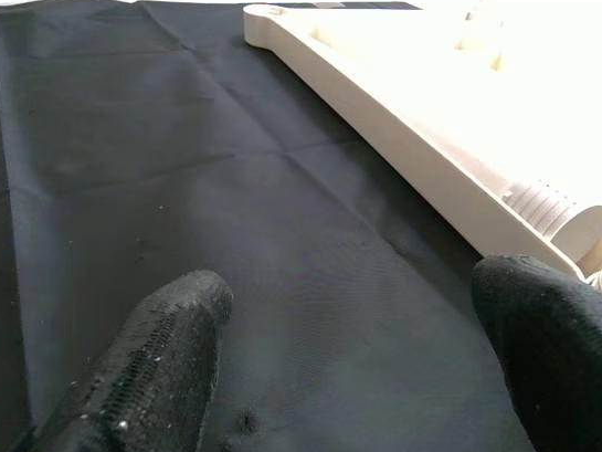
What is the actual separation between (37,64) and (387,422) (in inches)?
16.32

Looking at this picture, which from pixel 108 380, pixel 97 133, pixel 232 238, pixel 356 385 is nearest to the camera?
pixel 108 380

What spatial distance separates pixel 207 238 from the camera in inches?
9.91

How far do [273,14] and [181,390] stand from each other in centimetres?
49.1

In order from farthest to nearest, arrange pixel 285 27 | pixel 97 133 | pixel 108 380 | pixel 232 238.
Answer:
1. pixel 285 27
2. pixel 97 133
3. pixel 232 238
4. pixel 108 380

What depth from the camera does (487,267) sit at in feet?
0.307

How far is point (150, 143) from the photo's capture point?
0.323 m

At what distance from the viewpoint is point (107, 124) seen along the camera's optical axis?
1.104 ft

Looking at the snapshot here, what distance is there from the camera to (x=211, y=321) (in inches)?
3.36

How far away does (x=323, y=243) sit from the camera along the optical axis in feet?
0.845

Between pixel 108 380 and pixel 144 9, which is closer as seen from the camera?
pixel 108 380

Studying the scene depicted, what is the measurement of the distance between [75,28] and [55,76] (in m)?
0.140

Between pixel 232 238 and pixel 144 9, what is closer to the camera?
pixel 232 238

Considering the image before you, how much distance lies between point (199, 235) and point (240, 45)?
0.332 metres

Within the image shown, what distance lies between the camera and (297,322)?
211 mm

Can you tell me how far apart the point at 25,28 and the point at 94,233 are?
354 mm

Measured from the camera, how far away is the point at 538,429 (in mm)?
72

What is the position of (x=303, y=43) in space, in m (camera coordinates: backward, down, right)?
(-0.421, -0.170, 0.003)

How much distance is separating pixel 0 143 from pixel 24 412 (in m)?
0.208

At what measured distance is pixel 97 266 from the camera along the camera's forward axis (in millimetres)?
228

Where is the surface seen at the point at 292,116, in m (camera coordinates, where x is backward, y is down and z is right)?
(-0.382, -0.092, -0.007)

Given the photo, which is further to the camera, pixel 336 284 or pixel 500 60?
pixel 500 60

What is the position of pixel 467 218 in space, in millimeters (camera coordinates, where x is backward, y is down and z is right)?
(-260, -4, 99)
